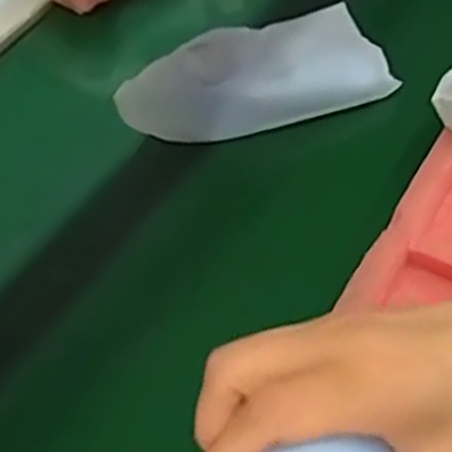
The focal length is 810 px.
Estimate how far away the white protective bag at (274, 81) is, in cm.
62.8
